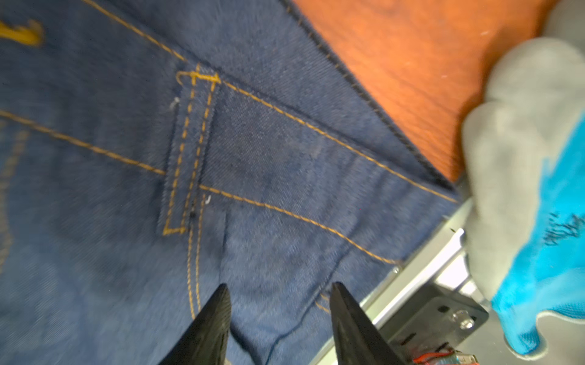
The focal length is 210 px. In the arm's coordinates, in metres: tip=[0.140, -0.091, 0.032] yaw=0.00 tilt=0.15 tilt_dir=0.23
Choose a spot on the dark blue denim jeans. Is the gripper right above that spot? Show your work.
Dark blue denim jeans: at (204, 158)
Where the gripper would land: (273, 260)
Offset right in the image ≈ -0.029 m
Offset up in the image ≈ 0.056 m
Image right, in the arm's axes = (cos(yaw), sin(yaw)) = (cos(0.00), sin(0.00)) = (1.000, 0.000)
Image up, in the arm's axes = (-sin(yaw), cos(yaw)) = (0.000, 1.000)
Move = offset right · image right + offset up · image up = -0.029 · (1.000, 0.000) + 0.056 · (0.000, 1.000) = (-0.029, 0.056) m
Target = tip + move = (0.140, -0.091) + (-0.029, 0.056) = (0.111, -0.035) m
Distance to move = √((-0.029)² + 0.056²) = 0.063 m
Lined up (within 0.02 m)? 0.063 ≥ 0.02, so no
